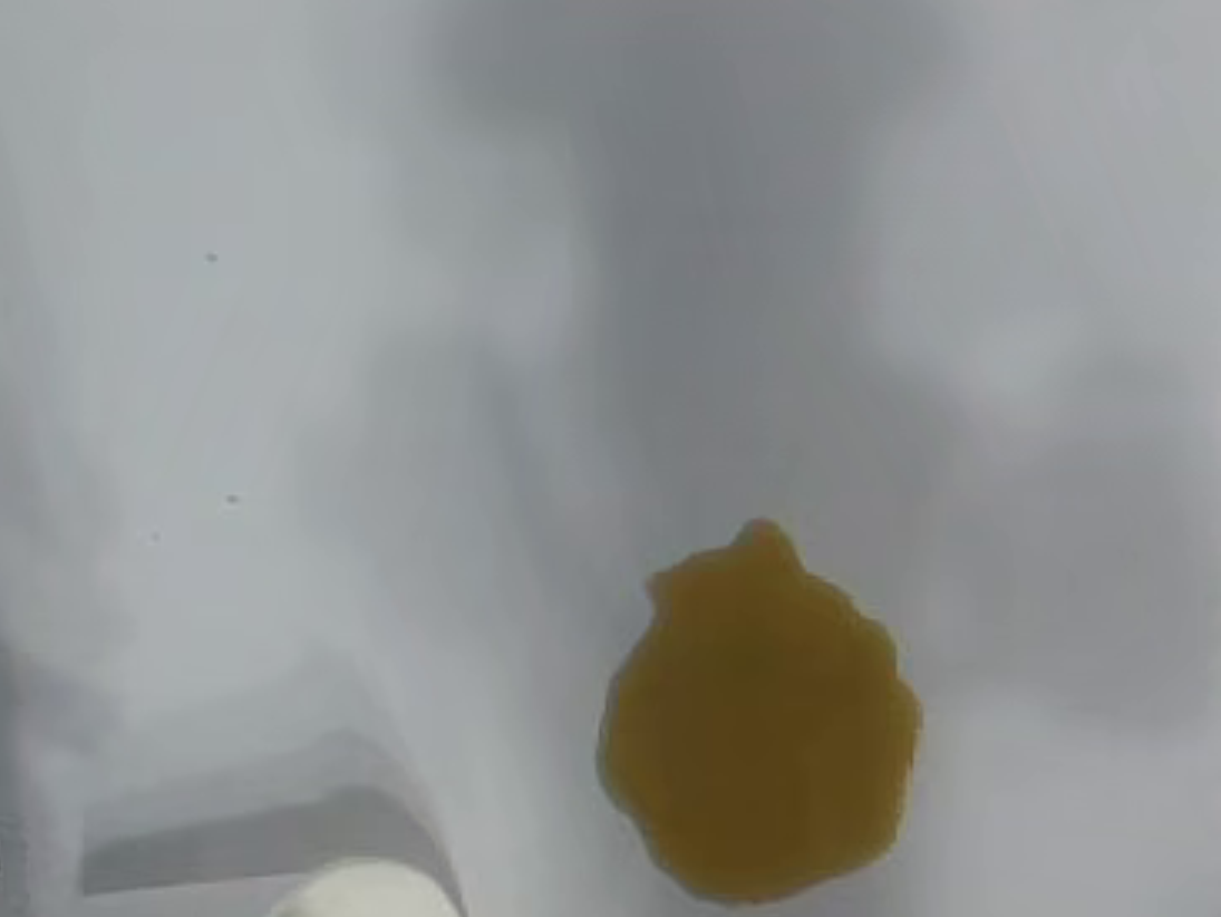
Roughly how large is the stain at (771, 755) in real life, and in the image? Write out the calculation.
True span ≈ 6.6 cm
Opposite edges: (673, 567), (835, 879)
Apparent span = √((835 - 673)² + (879 - 567)²) = 352 px
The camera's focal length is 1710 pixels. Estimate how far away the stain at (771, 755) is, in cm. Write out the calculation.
Distance = focal length · true span / apparent span = 1710 · 6.6 / 352 = 32.1 cm
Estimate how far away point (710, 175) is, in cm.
32.2
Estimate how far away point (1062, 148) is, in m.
0.29
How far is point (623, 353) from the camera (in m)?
0.33
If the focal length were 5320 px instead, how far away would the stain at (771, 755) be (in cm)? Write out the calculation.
Distance = focal length · true span / apparent span = 5320 · 6.6 / 352 = 99.8 cm
